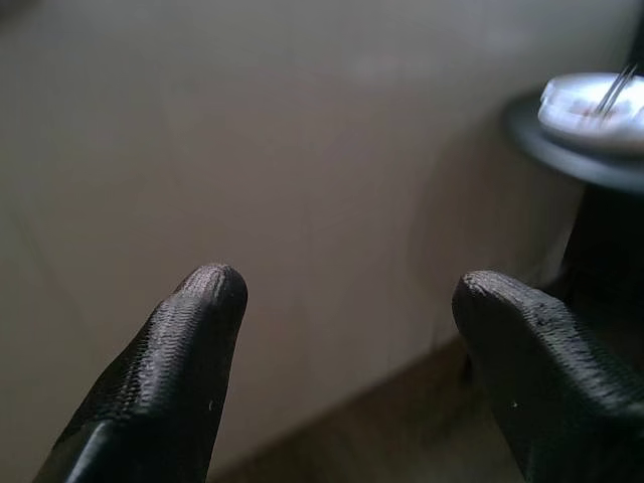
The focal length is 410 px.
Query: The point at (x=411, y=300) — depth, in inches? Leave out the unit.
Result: 37.4
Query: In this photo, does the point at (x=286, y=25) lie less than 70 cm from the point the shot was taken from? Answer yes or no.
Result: yes
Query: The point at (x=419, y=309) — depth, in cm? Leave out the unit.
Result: 98.4
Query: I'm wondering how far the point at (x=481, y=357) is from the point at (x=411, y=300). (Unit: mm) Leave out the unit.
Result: 882
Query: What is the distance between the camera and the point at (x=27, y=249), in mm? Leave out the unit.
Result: 496
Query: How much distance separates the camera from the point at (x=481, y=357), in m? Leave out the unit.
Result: 0.092
